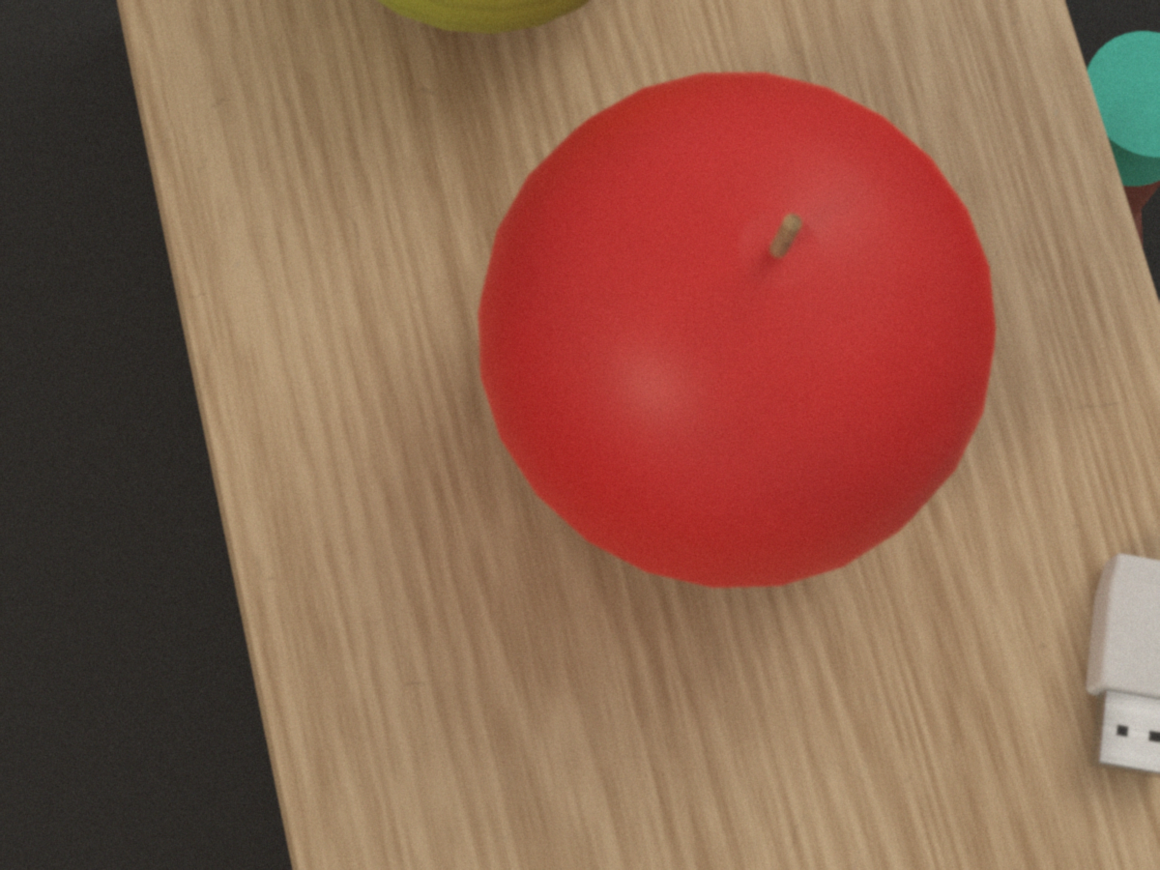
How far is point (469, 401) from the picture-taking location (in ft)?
1.25

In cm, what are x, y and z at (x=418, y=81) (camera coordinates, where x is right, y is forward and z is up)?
(-2.8, 39.6, 6.0)

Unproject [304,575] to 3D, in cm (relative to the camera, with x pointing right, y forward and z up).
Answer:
(-4.4, 37.1, -2.2)

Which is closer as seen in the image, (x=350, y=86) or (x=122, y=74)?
(x=350, y=86)

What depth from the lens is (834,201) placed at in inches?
12.64

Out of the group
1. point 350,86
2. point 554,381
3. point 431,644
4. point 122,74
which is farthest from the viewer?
point 122,74

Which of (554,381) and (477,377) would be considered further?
(477,377)

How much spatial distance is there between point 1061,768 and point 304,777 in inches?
4.78

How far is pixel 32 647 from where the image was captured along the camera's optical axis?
683 millimetres

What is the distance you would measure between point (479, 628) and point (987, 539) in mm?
85

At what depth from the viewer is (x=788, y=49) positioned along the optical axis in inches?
15.93

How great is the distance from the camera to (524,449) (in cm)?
33.8

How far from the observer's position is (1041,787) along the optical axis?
374 mm

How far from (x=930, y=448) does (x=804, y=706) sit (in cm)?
6.2

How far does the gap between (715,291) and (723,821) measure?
0.10m

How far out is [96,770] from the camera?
2.217 feet

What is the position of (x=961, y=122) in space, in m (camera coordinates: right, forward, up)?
(0.066, 0.404, 0.054)

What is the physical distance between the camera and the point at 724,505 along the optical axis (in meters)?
0.32

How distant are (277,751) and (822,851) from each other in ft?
0.28

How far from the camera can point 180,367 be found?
27.99 inches

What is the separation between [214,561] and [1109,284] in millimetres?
364

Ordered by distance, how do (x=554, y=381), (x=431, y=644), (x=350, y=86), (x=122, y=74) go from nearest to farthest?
(x=554, y=381)
(x=431, y=644)
(x=350, y=86)
(x=122, y=74)
